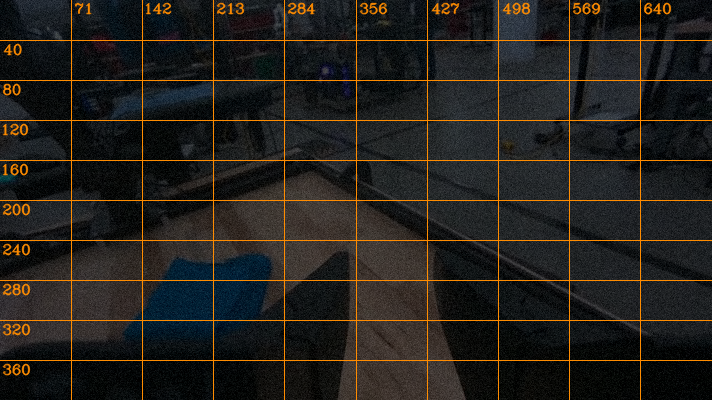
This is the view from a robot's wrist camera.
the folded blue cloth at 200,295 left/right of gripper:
Left.
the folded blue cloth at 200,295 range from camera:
44.7 cm.
